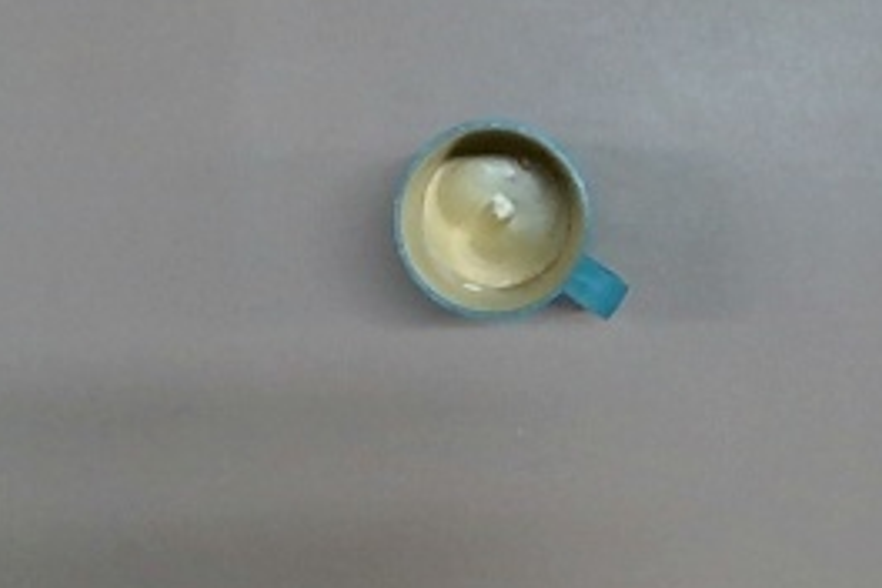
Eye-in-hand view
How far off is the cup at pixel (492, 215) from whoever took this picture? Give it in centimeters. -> Its depth is about 63.3cm.
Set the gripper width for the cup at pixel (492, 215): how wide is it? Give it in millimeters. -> 91mm or so.
